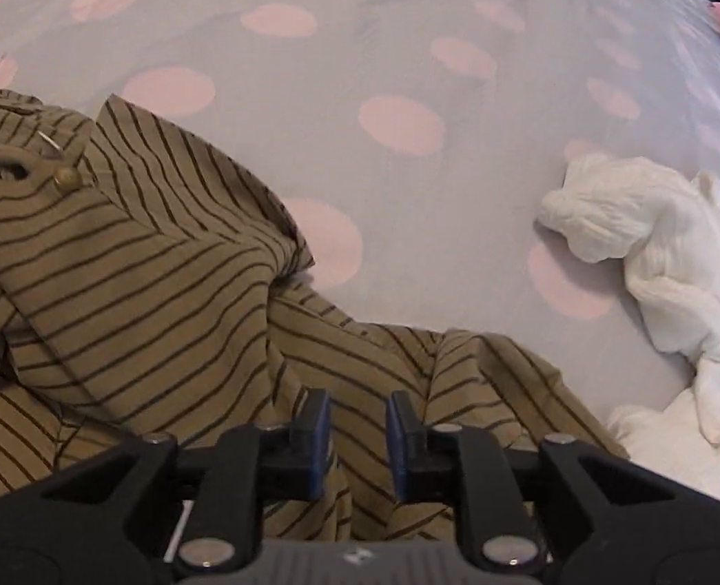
> How much distance separates the camera from point x=467, y=479 in cm?
7.6 cm
> Of the two, point x=384, y=269 and point x=223, y=508, which is closest to the camera?
point x=223, y=508
> Next, the distance between point x=342, y=297 and point x=223, y=508. [cm]
23.7 cm
> distance from point x=552, y=344 to point x=467, y=479 in cm?
26.1 cm
> Compare the depth of point x=552, y=344 and point x=673, y=444. Which is farther?
point x=552, y=344
